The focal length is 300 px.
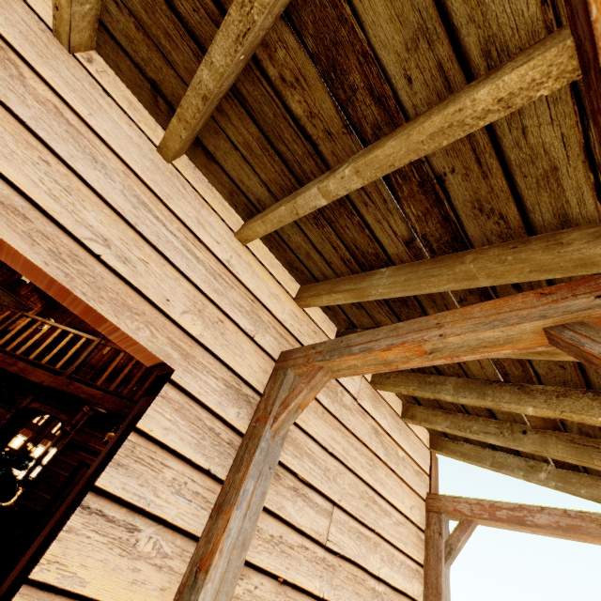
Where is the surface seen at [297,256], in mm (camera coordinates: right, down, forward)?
(-25, -335, 2307)

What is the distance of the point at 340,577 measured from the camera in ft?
6.64

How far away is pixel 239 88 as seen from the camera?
1497mm

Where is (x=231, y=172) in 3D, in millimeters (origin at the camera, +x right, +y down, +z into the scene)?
(-453, -841, 1973)

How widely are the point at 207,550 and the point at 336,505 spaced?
3.66ft

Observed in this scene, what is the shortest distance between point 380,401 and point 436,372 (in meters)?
0.72

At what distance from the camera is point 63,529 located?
112cm

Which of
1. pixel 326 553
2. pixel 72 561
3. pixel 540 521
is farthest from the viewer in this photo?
pixel 540 521

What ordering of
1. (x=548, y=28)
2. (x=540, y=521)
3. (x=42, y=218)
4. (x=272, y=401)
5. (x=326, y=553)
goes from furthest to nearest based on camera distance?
(x=540, y=521) → (x=326, y=553) → (x=272, y=401) → (x=42, y=218) → (x=548, y=28)

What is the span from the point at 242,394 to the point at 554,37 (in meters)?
1.98

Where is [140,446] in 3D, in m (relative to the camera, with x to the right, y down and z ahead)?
(-0.74, 0.67, 1.38)

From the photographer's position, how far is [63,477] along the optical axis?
6.82m

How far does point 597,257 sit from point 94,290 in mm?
2088

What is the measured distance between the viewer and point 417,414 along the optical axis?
3.15m

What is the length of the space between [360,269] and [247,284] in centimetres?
80

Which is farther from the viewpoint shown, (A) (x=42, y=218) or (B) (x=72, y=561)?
(A) (x=42, y=218)

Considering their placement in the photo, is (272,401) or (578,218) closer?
(578,218)

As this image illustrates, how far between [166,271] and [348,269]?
117 centimetres

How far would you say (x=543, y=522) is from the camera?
2492 mm

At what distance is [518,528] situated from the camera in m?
2.61

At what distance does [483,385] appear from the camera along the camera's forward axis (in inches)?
89.0

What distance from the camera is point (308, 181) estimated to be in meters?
1.72

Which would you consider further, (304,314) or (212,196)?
(304,314)
